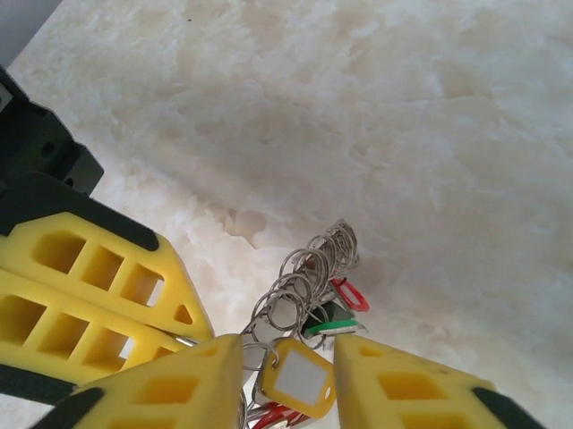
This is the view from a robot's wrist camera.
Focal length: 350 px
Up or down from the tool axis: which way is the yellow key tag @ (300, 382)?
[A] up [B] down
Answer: B
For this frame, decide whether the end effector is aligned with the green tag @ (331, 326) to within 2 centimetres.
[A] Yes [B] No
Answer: B
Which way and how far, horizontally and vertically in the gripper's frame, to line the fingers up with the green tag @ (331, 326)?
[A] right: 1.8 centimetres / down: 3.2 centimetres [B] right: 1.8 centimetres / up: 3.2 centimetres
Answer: A
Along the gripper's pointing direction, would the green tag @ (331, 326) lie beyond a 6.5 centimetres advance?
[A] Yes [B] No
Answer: B
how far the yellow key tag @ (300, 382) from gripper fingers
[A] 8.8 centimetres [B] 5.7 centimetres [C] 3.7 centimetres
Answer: C
